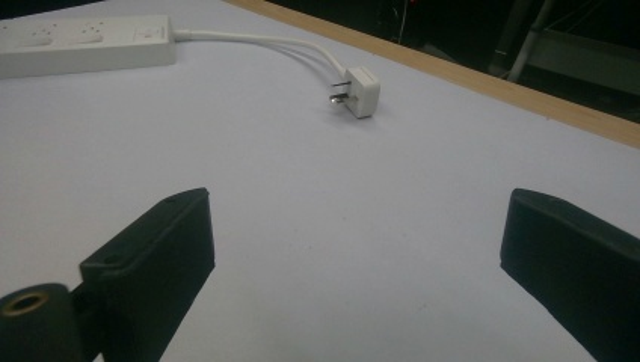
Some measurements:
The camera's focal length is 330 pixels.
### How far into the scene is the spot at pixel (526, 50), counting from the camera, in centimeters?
Approx. 144.2cm.

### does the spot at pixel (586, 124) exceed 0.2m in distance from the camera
Yes.

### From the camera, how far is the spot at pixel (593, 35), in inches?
Approx. 60.7in.

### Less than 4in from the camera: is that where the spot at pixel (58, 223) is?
No.

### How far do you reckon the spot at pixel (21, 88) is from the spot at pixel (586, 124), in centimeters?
Approx. 54.4cm.

